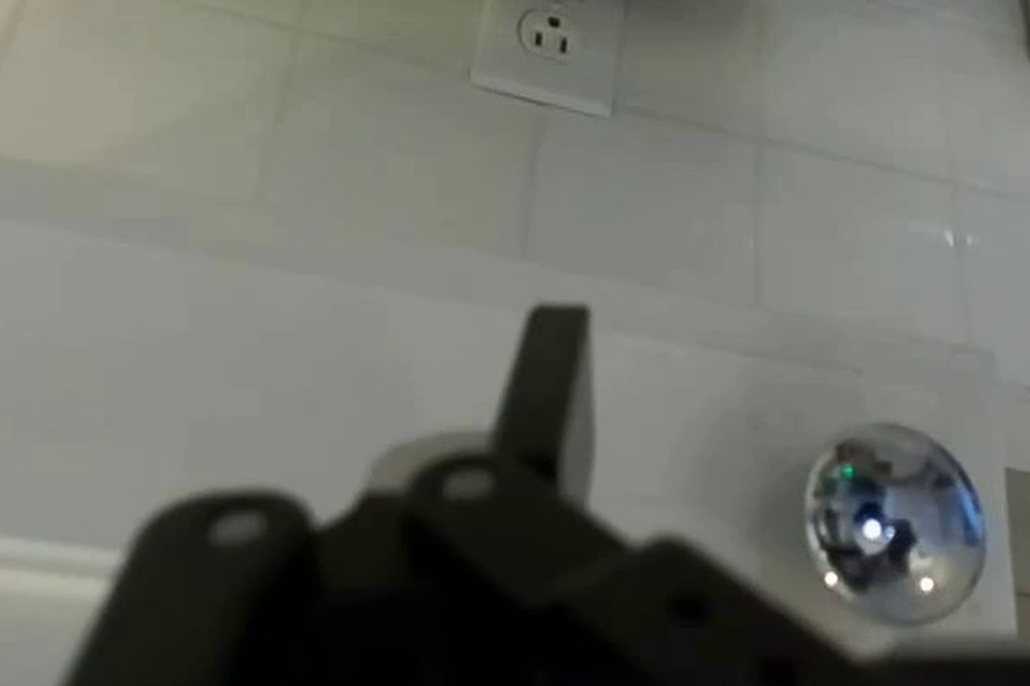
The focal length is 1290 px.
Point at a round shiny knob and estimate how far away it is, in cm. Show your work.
Pixel: (896, 524)
Edges: (895, 425), (895, 623)
Size in the image = 623 - 425 = 198 px
True size ≈ 3.1 cm
Distance from the camera = focal length × true size / size in the image = 1290 × 3.1 / 198 = 20.2 cm
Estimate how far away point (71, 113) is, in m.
0.545
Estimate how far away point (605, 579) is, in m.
0.094
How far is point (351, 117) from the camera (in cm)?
58.9
